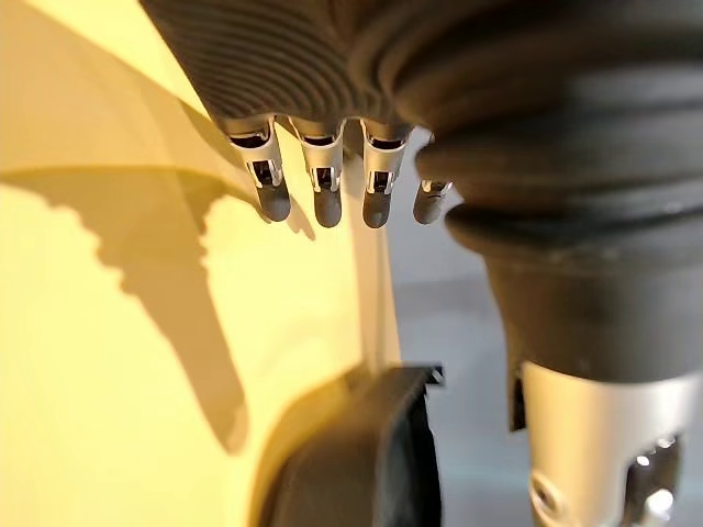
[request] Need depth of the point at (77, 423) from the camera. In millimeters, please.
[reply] About 69 millimeters.
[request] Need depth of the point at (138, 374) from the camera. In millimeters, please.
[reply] About 83 millimeters.
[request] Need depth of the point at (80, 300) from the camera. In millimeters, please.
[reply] About 74 millimeters.
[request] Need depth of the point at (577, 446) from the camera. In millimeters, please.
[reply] About 57 millimeters.
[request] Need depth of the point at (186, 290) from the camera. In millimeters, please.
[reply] About 101 millimeters.
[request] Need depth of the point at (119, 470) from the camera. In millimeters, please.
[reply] About 75 millimeters.
